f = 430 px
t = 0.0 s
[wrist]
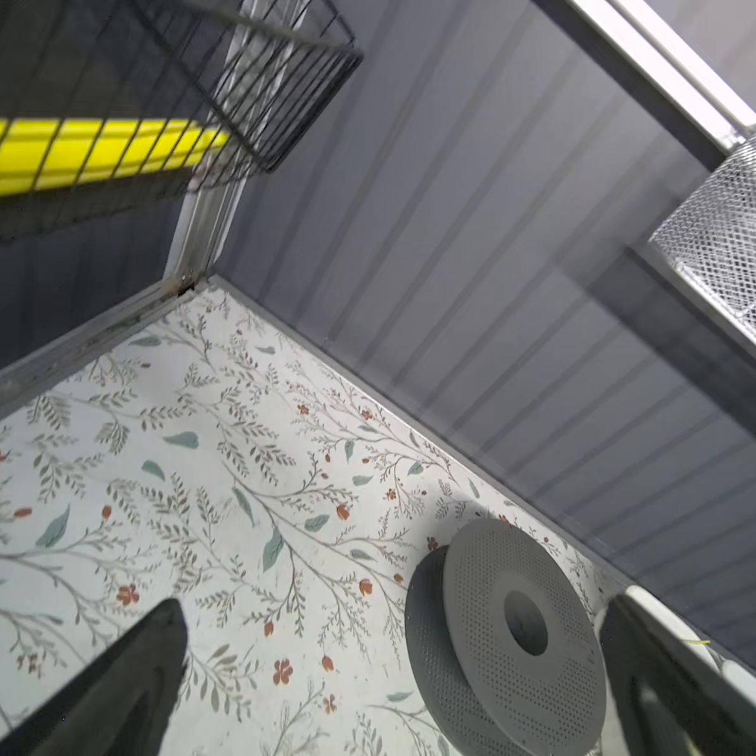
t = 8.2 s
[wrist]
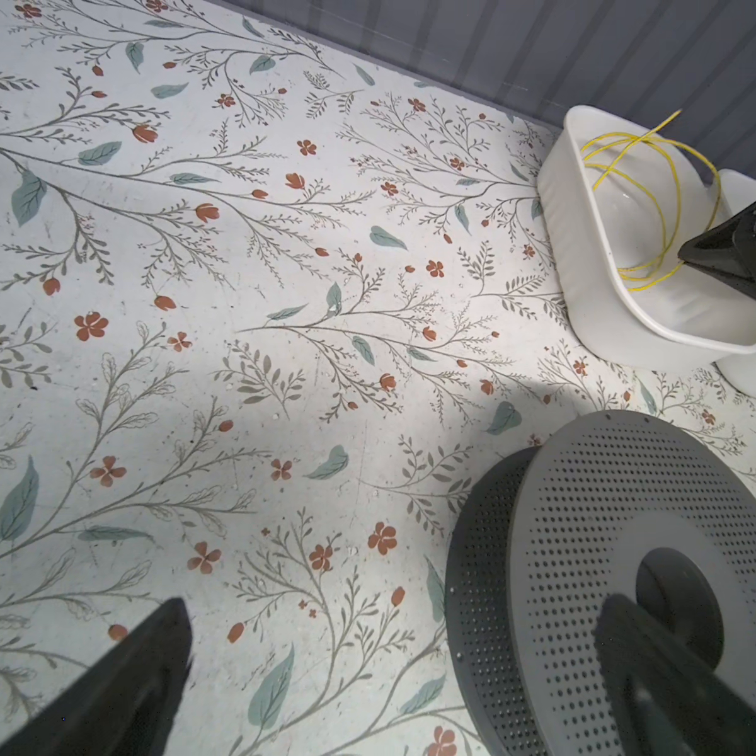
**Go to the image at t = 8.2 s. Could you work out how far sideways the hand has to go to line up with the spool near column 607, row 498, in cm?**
right 11.4 cm

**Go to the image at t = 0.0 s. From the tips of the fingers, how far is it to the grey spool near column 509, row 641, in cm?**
36.1 cm

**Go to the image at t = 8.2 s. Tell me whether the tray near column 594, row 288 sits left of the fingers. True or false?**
false

